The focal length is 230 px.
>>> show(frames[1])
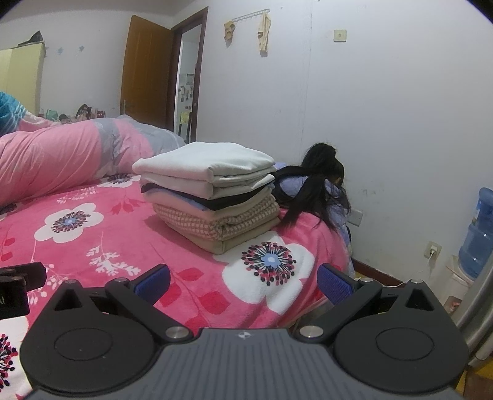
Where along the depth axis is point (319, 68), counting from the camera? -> 1136 millimetres.
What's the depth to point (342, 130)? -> 1154 millimetres.
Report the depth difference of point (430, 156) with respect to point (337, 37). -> -153 millimetres.
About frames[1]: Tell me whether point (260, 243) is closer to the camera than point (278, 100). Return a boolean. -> True
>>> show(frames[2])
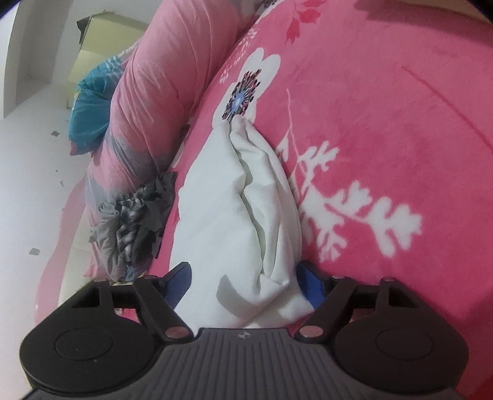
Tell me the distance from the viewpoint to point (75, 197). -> 1361 millimetres.
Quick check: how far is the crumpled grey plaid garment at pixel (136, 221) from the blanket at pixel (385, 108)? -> 683 millimetres.
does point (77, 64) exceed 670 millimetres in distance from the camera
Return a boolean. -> True
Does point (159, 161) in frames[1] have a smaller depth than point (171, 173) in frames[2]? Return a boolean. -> True
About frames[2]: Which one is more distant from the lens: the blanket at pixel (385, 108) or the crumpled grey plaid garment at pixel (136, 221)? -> The crumpled grey plaid garment.
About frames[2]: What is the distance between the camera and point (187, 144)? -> 654 millimetres.
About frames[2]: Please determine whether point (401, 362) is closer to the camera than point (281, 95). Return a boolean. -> True
